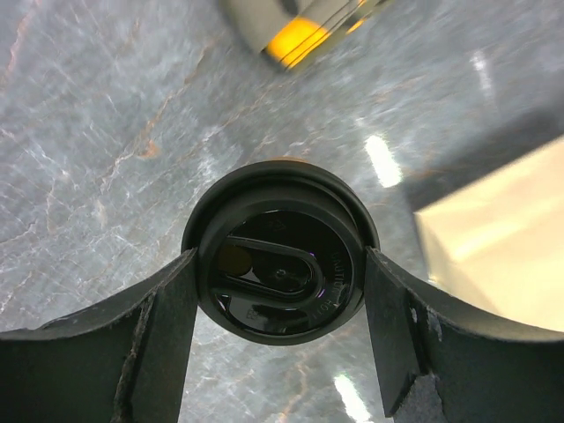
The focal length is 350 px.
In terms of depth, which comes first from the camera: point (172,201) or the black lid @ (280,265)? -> The black lid @ (280,265).
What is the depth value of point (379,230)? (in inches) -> Approximately 13.5 in.
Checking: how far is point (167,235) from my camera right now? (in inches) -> Approximately 13.1 in.
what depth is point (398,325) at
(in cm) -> Approximately 9.6 cm.
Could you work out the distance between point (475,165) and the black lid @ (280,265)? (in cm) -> Approximately 27.7 cm.
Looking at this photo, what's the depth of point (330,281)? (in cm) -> Approximately 14.5 cm.
